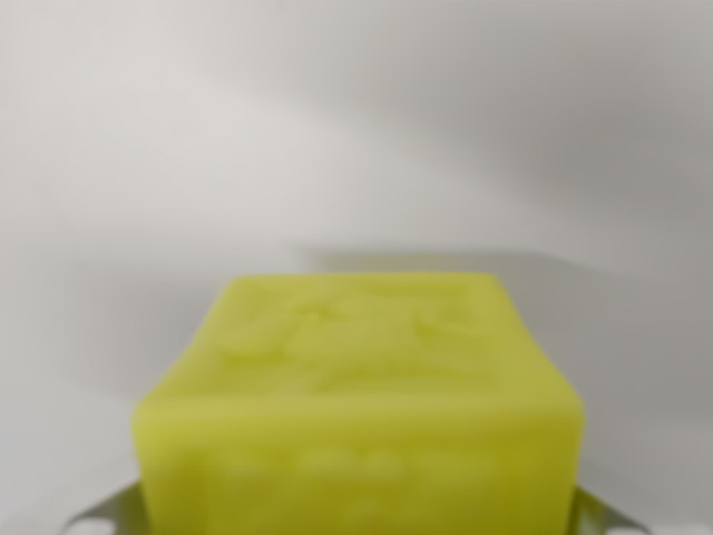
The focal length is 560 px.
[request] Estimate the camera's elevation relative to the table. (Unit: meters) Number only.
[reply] 0.133
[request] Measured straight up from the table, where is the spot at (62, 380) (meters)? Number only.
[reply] 0.000
